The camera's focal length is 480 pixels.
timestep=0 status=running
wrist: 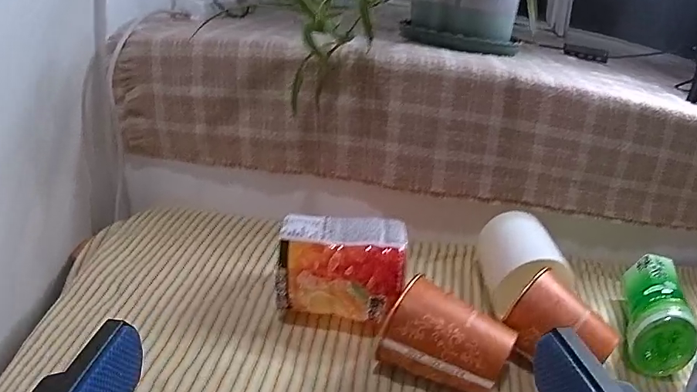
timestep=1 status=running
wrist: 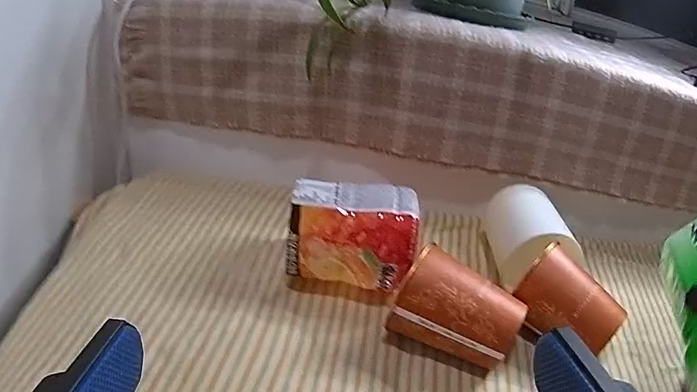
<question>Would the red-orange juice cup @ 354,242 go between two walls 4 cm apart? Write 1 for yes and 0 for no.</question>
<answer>0</answer>
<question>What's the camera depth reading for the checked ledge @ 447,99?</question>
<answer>42.8 cm</answer>
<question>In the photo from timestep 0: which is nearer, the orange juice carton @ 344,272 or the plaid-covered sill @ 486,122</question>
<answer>the orange juice carton</answer>
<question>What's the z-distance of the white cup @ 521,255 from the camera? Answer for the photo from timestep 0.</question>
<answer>35.9 cm</answer>
